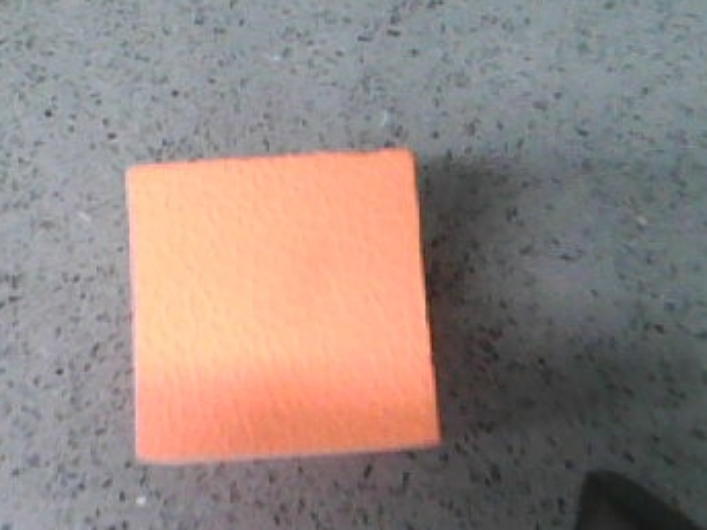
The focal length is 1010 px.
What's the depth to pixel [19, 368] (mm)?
about 254 mm
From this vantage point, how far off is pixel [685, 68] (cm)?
about 28.9 cm
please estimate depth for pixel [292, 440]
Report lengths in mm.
about 196 mm
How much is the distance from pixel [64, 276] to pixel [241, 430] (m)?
about 0.090 m
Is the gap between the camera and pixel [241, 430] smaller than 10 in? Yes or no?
yes
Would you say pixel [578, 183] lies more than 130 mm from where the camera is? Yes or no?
yes
